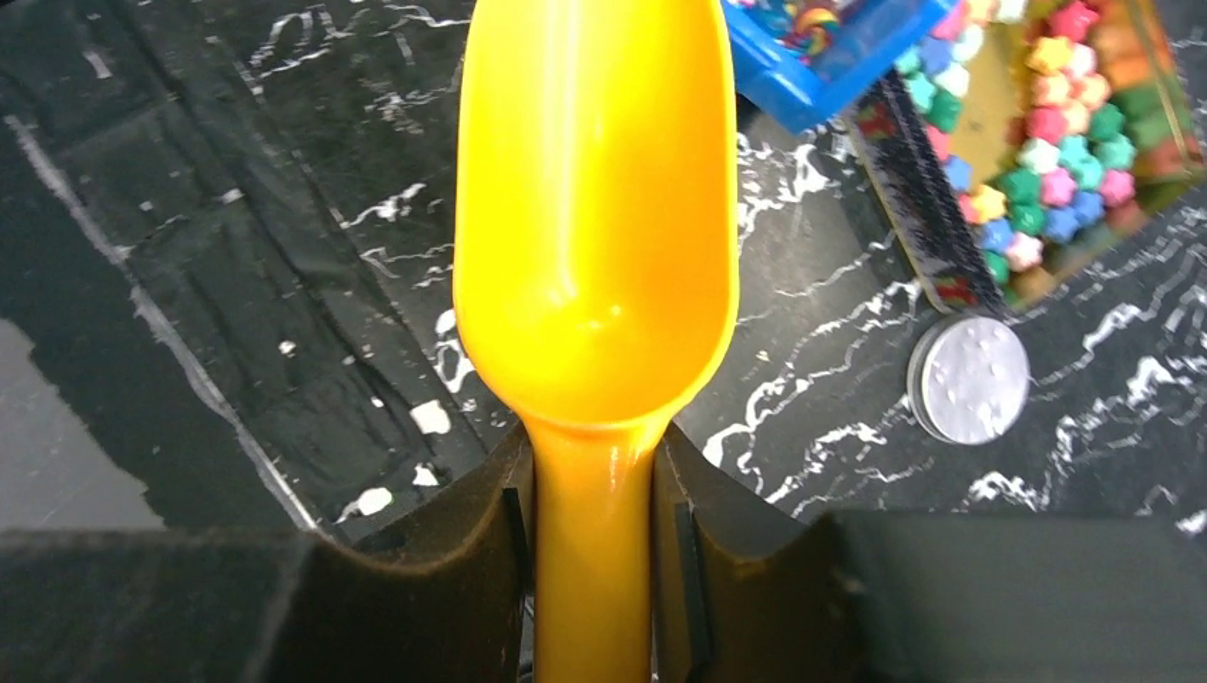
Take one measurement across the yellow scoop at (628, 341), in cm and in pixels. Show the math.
True size: about 5.1 cm
Edge pixels: (464, 341), (728, 341)
Size in pixels = 728 - 464 = 264 px
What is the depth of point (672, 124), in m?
0.14
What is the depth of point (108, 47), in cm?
28.3
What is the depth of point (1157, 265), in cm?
43.3
